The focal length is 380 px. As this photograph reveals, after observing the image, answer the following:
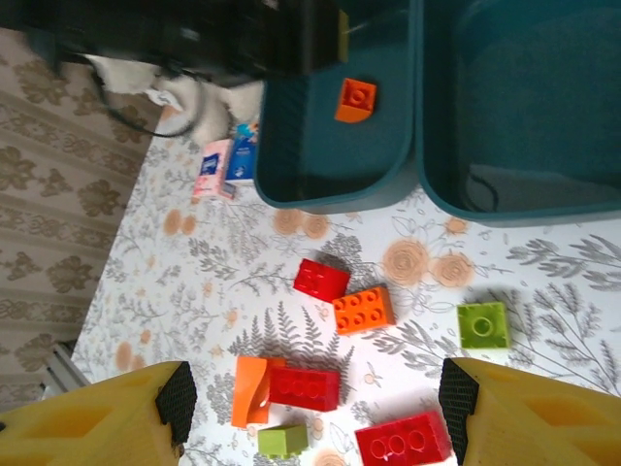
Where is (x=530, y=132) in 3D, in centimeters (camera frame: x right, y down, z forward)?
(17.1, -7.9, 29.5)

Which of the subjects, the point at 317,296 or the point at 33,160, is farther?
the point at 33,160

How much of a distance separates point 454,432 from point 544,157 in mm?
265

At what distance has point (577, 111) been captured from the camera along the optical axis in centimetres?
28.0

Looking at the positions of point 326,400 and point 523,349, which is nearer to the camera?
point 523,349

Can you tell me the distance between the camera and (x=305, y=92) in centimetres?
43.9

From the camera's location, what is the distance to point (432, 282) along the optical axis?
31.3cm

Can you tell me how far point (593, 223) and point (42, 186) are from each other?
0.712 meters

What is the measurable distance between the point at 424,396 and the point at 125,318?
45.0 cm

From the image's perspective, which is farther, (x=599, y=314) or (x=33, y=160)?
(x=33, y=160)

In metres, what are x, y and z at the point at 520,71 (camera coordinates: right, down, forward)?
(0.172, -0.134, 0.311)

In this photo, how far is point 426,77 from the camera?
29.6cm

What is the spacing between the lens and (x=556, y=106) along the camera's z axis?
28.9 centimetres

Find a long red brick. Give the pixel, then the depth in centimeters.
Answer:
(304, 388), 33.2 centimeters

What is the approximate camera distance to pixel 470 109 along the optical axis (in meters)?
0.328

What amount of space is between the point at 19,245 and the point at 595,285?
2.407 ft

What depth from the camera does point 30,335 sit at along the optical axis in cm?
62.8

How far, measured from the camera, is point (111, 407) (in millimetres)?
68
